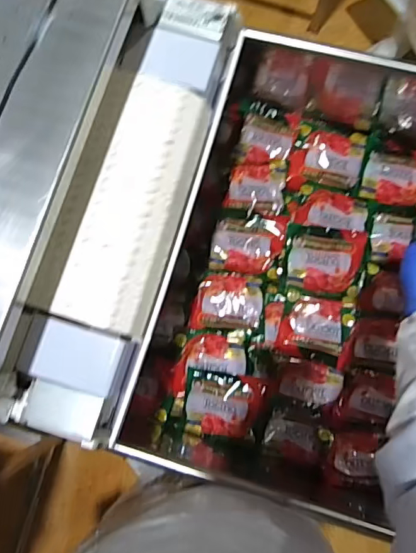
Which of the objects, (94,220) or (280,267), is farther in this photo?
(280,267)

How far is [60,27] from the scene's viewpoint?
46.9cm

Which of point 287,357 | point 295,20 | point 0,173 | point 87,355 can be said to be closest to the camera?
point 0,173

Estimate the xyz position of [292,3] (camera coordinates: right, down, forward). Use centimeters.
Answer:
(25.2, -81.6, 141.0)

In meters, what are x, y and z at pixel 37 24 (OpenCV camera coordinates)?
(-0.170, -0.251, 0.466)

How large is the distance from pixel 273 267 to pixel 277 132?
0.26m

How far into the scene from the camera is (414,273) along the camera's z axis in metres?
0.53

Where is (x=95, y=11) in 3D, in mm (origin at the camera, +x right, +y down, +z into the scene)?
(-114, -268, 473)

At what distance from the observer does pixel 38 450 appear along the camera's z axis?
3.818 feet

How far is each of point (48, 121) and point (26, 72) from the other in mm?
54

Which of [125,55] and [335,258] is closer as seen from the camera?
[125,55]

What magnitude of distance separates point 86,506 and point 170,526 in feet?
3.19

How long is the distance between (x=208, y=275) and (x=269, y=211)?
6.59 inches

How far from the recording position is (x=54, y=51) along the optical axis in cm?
46.5

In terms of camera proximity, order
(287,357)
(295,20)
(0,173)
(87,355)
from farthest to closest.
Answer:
(295,20)
(287,357)
(87,355)
(0,173)

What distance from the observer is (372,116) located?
2.986 ft

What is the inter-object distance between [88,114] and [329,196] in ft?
1.80

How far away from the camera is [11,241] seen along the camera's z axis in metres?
0.45

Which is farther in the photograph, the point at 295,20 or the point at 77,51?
the point at 295,20

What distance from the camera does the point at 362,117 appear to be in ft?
2.97

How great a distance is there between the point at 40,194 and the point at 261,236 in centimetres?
51.1

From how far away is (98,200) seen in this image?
21.22 inches

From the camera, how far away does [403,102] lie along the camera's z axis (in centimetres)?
90.2
